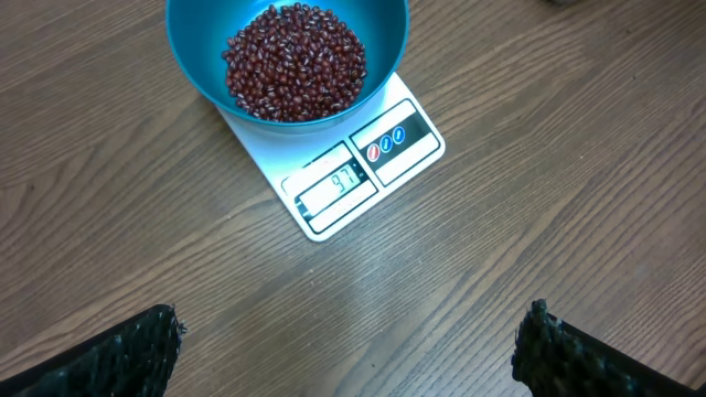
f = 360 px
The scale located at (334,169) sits 22.8 cm from the gripper's fingertips.
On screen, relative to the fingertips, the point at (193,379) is lower.
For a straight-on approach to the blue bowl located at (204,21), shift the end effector 11.6 cm left and 7.5 cm up.
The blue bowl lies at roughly 27.7 cm from the camera.
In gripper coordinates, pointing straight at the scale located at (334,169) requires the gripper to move down.
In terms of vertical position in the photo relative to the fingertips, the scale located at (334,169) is further up.
